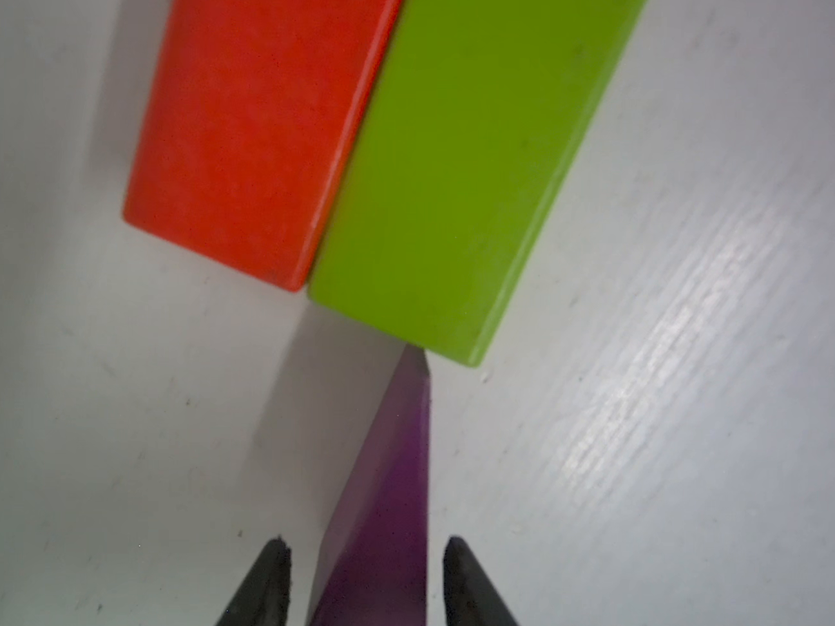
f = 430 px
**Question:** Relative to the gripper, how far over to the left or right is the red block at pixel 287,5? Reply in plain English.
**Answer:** That's 1.1 cm to the left.

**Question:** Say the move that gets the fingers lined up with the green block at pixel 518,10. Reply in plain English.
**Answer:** Move 1.9 cm to the right and 9.5 cm up to align with the green block at pixel 518,10.

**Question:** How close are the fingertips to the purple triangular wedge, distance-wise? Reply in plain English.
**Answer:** I'd put it at 1.1 cm.

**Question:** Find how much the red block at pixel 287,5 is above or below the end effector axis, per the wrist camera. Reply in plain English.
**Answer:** About 9.6 cm up.

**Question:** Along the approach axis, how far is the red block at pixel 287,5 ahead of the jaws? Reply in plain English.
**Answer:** 0.6 cm along the approach axis.

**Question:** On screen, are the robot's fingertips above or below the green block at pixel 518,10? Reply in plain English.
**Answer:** The robot's fingertips appear below the green block at pixel 518,10 in the image.

